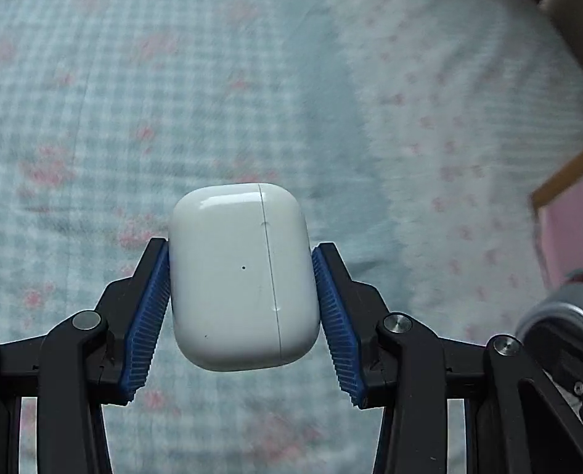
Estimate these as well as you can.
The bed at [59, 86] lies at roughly 0.27 m from the camera.
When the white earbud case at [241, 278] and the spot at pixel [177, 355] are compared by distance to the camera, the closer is the white earbud case at [241, 278].
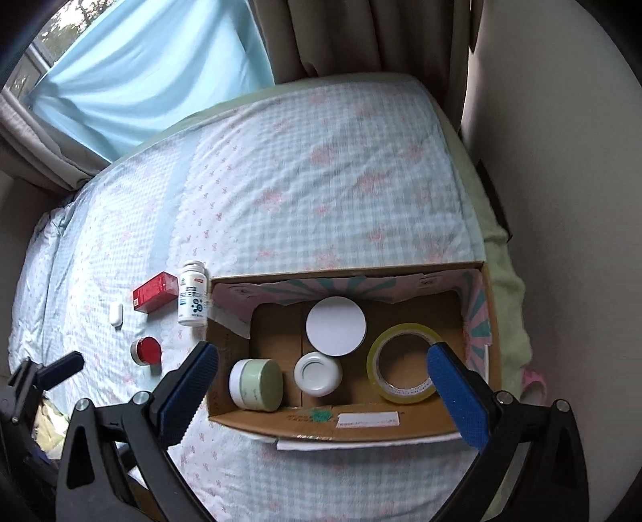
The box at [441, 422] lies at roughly 0.19 m from the camera.
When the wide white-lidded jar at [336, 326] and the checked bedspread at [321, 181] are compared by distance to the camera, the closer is the wide white-lidded jar.
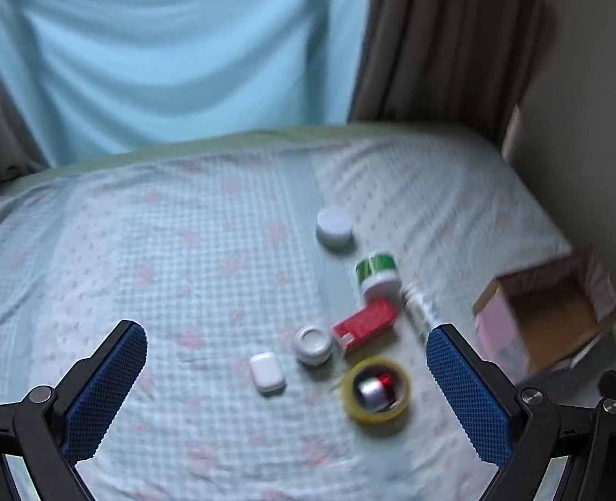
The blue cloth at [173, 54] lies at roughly 0.81 m from the camera.
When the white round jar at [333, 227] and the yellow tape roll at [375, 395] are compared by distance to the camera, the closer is the yellow tape roll.
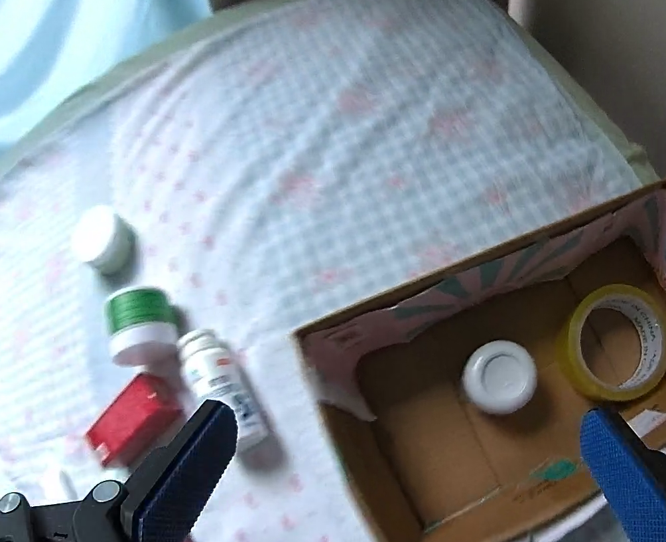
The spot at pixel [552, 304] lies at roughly 0.31 m from the camera.
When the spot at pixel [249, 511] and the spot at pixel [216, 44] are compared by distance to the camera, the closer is the spot at pixel [249, 511].
